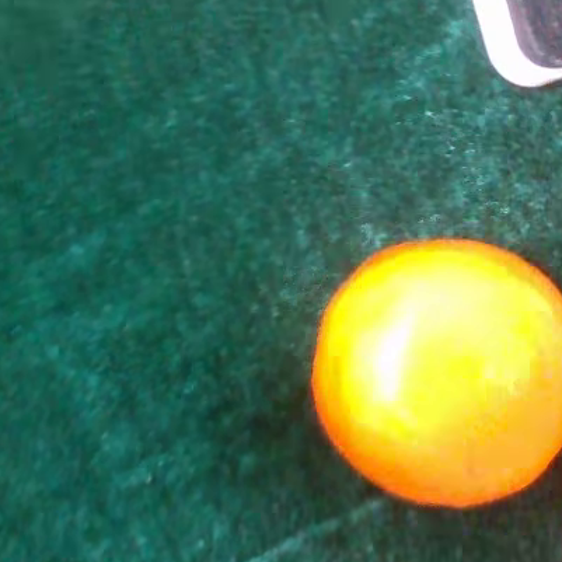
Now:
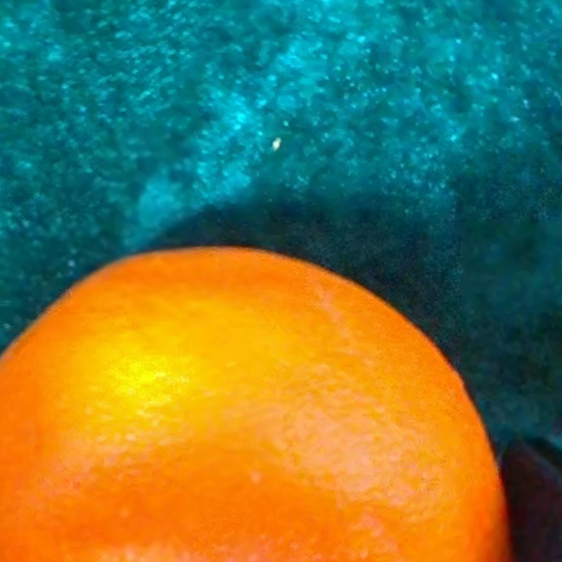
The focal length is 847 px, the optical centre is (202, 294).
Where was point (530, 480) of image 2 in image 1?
on the gripper
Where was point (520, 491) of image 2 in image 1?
on the gripper
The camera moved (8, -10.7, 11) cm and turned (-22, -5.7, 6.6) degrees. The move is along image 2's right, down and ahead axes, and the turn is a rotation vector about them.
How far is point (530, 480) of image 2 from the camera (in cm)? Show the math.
Same point in image 1: it moves with the camera, so can't triangulate
Depth ≈ 11.3 cm
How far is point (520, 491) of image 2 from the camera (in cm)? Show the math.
Same point in image 1: it moves with the camera, so can't triangulate
Depth ≈ 11.5 cm
